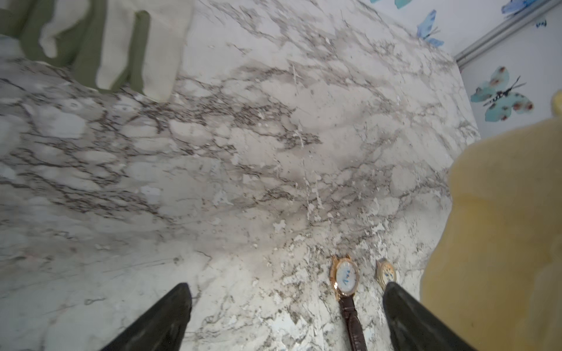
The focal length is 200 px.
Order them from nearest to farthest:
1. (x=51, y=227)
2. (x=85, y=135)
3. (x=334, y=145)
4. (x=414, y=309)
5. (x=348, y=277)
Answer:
1. (x=414, y=309)
2. (x=51, y=227)
3. (x=85, y=135)
4. (x=348, y=277)
5. (x=334, y=145)

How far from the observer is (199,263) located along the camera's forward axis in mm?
179

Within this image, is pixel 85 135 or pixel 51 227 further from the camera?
pixel 85 135

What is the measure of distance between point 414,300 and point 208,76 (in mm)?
255

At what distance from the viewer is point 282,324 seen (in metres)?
0.199

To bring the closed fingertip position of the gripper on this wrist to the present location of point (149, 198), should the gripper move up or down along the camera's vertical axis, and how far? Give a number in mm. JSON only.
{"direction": "up", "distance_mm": 34}

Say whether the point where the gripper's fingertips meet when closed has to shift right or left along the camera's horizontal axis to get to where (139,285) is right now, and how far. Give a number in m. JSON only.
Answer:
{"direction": "left", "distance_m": 0.116}

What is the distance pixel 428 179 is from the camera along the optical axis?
38.5 centimetres

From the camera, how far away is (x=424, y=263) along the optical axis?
0.319 metres

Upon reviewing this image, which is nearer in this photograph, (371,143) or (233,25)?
(233,25)

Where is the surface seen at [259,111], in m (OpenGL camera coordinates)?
(-0.030, 0.079, -0.247)

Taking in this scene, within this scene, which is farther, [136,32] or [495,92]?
[495,92]

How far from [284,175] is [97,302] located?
19.0cm

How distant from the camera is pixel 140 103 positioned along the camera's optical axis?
18.8 cm

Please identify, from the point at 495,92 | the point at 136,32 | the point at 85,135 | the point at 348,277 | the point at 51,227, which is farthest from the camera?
the point at 495,92

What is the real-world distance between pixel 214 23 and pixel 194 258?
259 mm

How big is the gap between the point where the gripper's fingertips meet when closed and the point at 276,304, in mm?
127

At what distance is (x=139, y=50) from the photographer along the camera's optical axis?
0.184 meters

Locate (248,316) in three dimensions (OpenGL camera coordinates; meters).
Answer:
(-0.033, -0.122, -0.187)

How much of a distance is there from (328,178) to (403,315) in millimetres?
208

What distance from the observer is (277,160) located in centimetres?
24.2

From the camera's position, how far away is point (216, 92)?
0.743ft

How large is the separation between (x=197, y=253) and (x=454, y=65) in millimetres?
846

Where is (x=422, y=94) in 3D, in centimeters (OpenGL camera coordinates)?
(32.4, 18.4, -46.0)

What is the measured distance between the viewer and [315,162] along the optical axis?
268 mm

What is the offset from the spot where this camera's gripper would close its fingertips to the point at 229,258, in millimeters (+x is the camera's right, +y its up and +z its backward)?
(-53, -22, -96)

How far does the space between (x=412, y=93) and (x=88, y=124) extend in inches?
21.44
